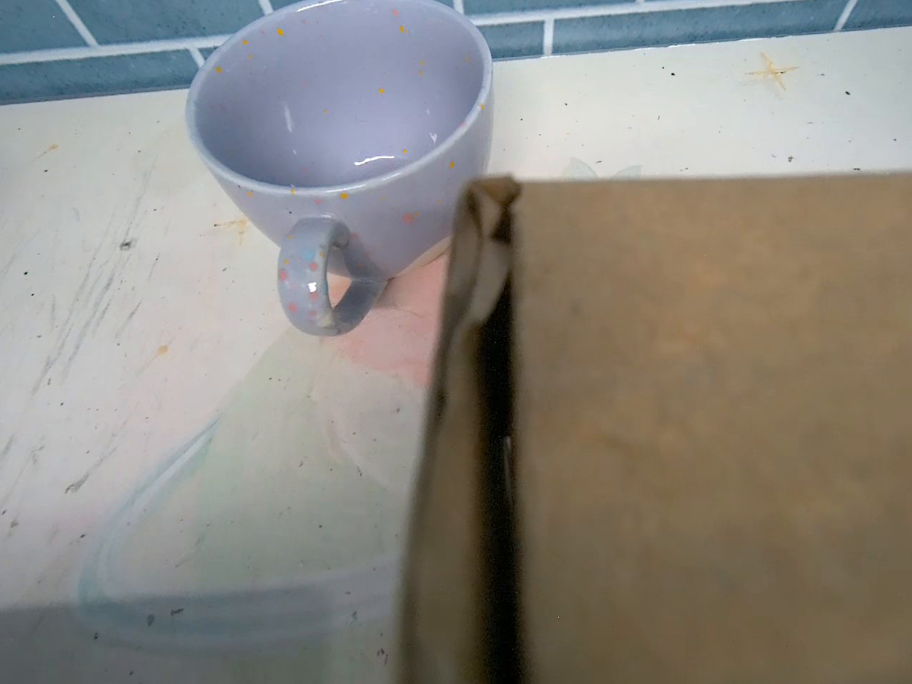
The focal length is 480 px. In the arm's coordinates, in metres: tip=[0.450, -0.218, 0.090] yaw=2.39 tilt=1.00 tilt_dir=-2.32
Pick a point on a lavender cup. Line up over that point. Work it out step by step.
Lavender cup: pixel (338, 115)
Where the gripper would land: (503, 620)
Gap right in the image ≈ -0.084 m
Gap up in the image ≈ 0.212 m
Image right, in the arm's axes = (cos(yaw), sin(yaw)) = (cos(2.39), sin(2.39)) = (-0.731, 0.683)
Image up, in the arm's axes = (-sin(yaw), cos(yaw)) = (-0.683, -0.731)
Move = gap right × image right + gap up × image up = -0.084 × (-0.731, 0.683) + 0.212 × (-0.683, -0.731) = (-0.083, -0.212) m
New position = tip + move = (0.450, -0.218) + (-0.083, -0.212) = (0.367, -0.430) m
Length of the move = √((-0.083)² + (-0.212)²) = 0.228 m
Lined up before the move (within 0.02 m)? 0.228 ≥ 0.02, so no
